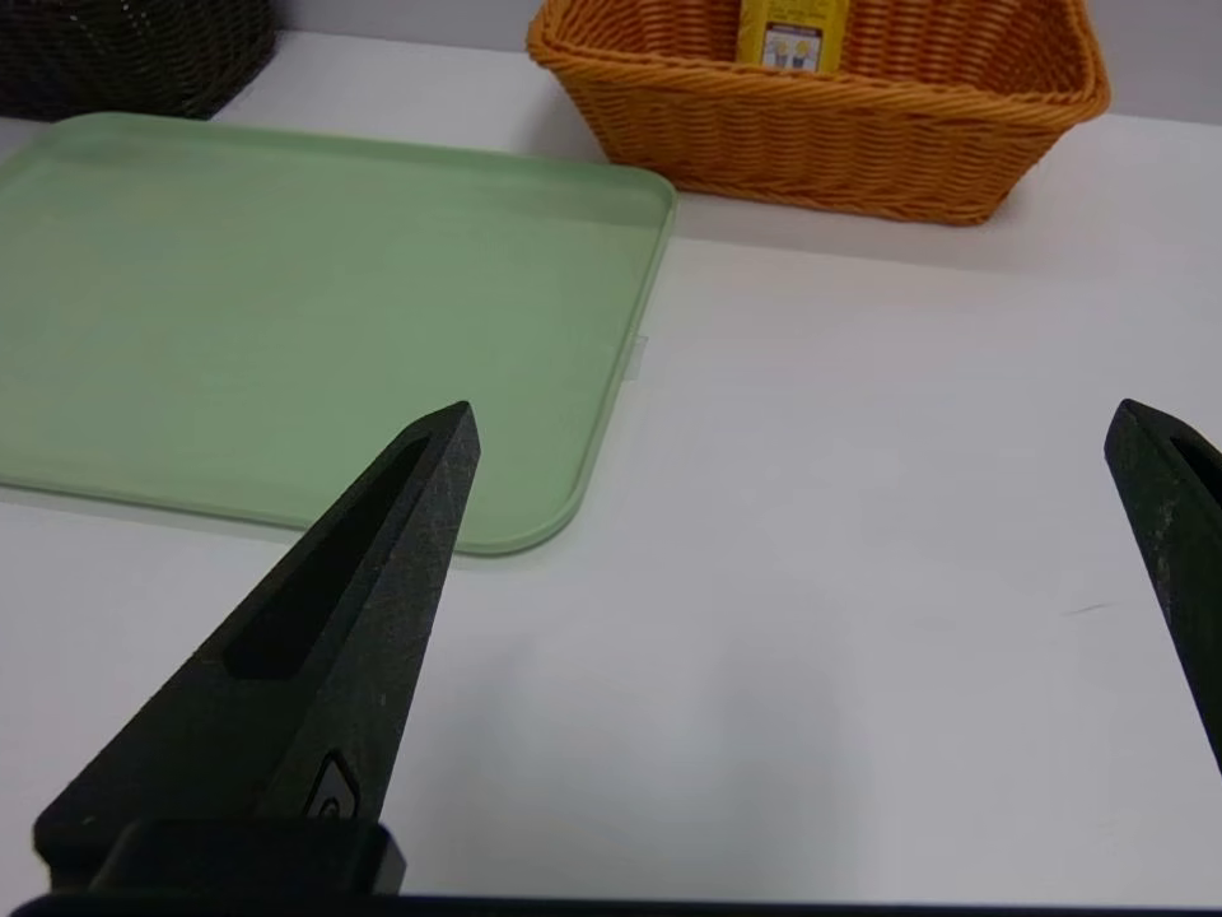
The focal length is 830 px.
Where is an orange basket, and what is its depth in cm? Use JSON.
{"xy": [900, 138], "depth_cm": 41.3}
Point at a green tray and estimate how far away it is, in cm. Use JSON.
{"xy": [205, 297], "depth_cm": 40.0}
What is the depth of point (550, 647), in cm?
28.7
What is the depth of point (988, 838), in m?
0.250
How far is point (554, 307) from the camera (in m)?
0.404
